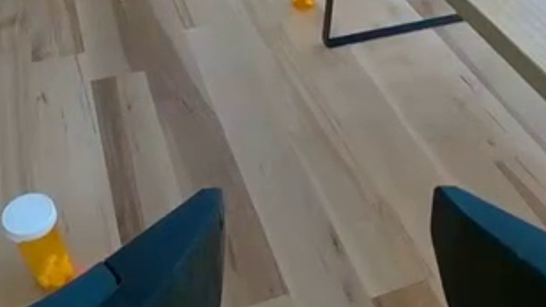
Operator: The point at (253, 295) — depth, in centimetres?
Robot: 34.1 centimetres.
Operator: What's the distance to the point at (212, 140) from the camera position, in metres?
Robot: 0.425 metres.
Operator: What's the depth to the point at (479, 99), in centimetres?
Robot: 46.0 centimetres.
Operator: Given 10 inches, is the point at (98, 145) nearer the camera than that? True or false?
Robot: False.
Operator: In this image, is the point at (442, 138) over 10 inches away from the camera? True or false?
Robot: True.
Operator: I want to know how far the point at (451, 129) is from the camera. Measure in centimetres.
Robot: 43.7 centimetres.
